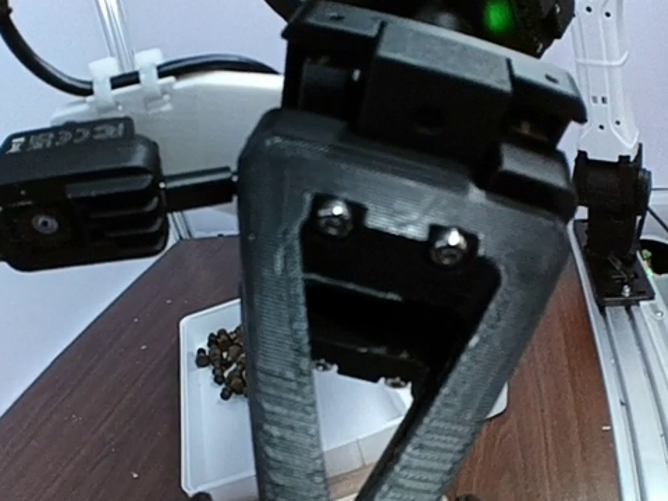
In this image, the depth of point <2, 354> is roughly 542mm.
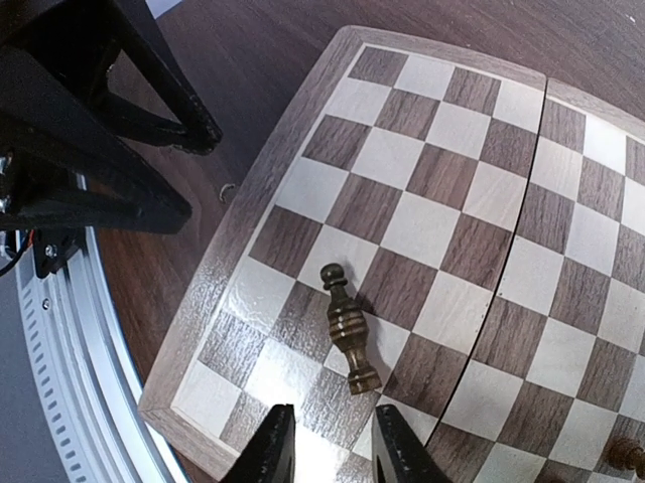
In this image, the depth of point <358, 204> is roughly 168mm.
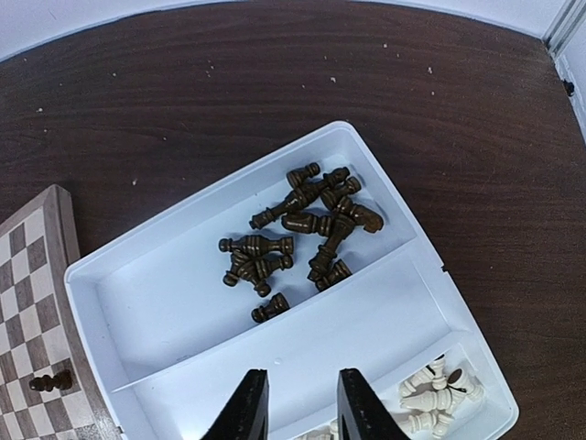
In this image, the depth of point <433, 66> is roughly 302mm.
